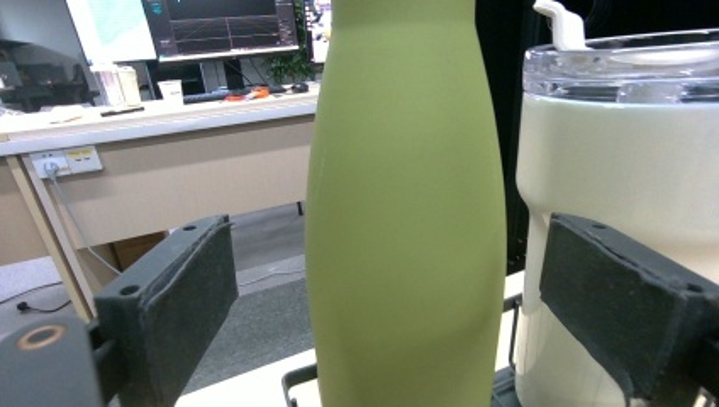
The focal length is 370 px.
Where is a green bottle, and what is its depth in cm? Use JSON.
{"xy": [407, 233], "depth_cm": 10.2}
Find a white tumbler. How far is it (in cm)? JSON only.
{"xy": [618, 167], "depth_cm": 13.1}
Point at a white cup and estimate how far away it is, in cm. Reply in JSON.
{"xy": [170, 87], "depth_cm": 127.1}
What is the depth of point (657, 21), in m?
0.961
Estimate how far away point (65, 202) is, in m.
1.204
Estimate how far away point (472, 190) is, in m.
0.105
